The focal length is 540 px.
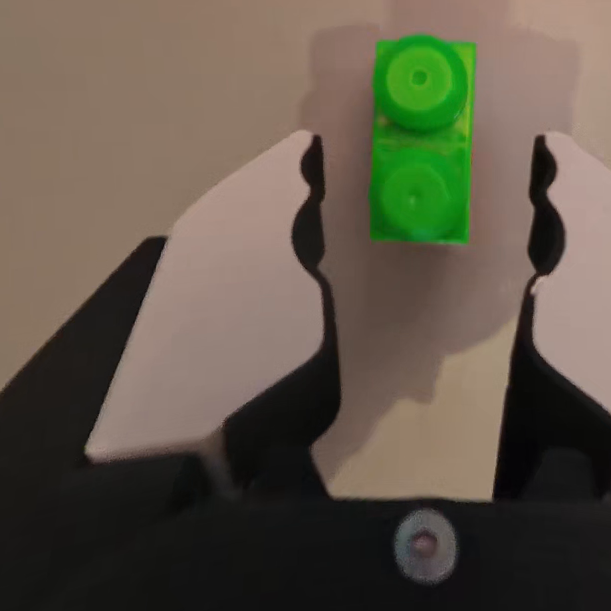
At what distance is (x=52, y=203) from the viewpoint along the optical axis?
0.874 ft

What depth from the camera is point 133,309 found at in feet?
0.287

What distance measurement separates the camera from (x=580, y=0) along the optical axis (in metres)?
0.174

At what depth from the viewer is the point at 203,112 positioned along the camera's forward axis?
233 mm

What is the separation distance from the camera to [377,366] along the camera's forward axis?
0.256 metres

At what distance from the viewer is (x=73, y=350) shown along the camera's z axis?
0.084 m

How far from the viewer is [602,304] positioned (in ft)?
0.243

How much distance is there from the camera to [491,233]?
220 millimetres

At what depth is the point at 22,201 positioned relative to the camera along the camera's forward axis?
0.270m
